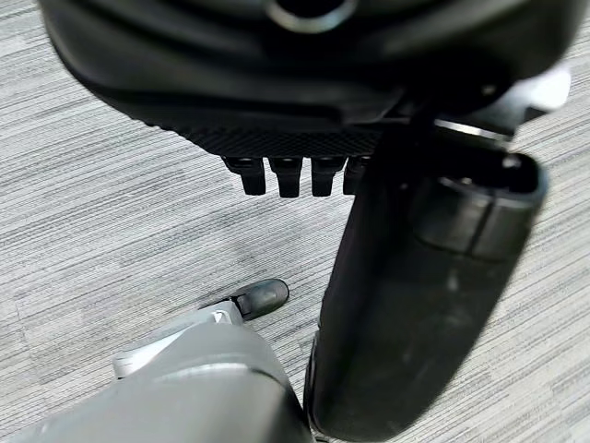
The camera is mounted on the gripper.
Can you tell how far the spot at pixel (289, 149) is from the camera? 8.6 cm
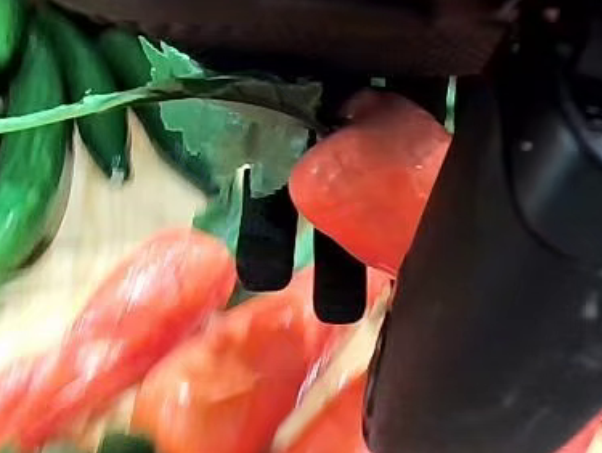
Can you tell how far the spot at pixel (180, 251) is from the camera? 19.6 cm
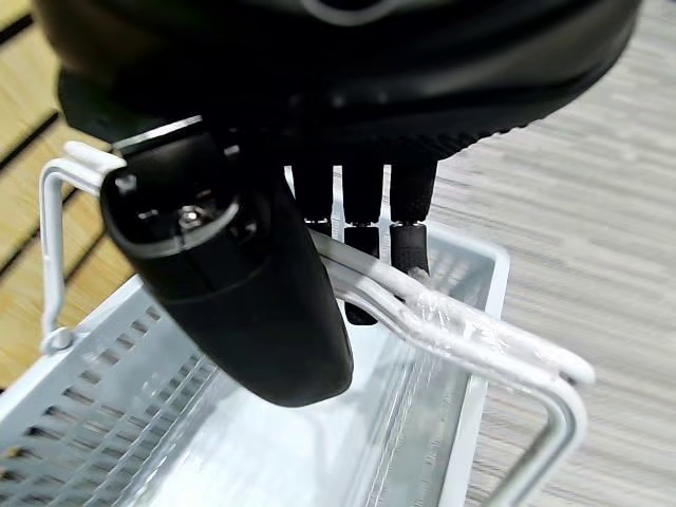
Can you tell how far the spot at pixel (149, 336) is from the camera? 24.6 cm
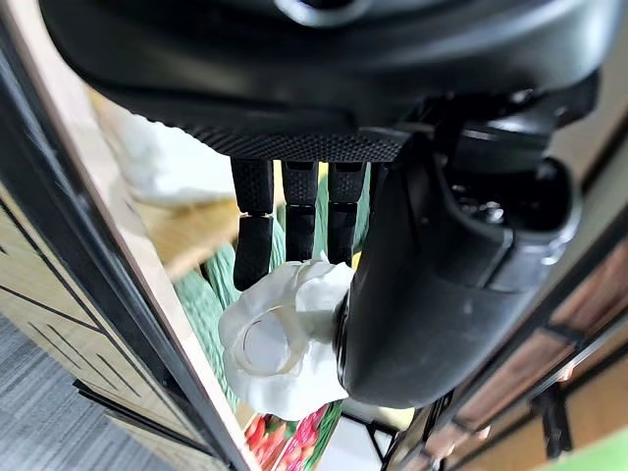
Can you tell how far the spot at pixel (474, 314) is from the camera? 5.7 cm
